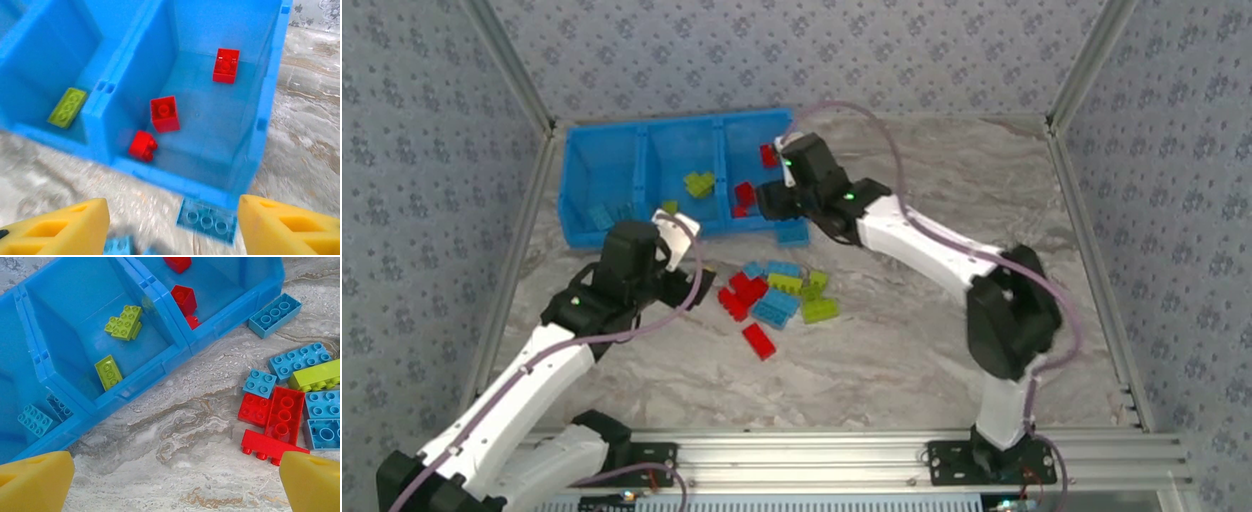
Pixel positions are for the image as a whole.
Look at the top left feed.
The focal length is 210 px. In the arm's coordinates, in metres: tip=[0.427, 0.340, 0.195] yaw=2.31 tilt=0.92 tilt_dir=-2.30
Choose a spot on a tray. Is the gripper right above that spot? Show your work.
Tray: pixel (175, 180)
Going straight down, the gripper lands at: (191, 221)
Gap right in the image ≈ -0.012 m
Gap up in the image ≈ 0.037 m
Image right, in the arm's axes = (cos(yaw), sin(yaw)) = (cos(2.31), sin(2.31)) = (-0.674, 0.739)
Image up, in the arm's axes = (-sin(yaw), cos(yaw)) = (-0.739, -0.674)
Move = gap right × image right + gap up × image up = -0.012 × (-0.674, 0.739) + 0.037 × (-0.739, -0.674) = (-0.019, -0.034) m
Target = tip + move = (0.427, 0.340) + (-0.019, -0.034) = (0.408, 0.306) m
Distance to move = √((-0.019)² + (-0.034)²) = 0.039 m
Lined up (within 0.02 m)? 0.039 ≥ 0.02, so no
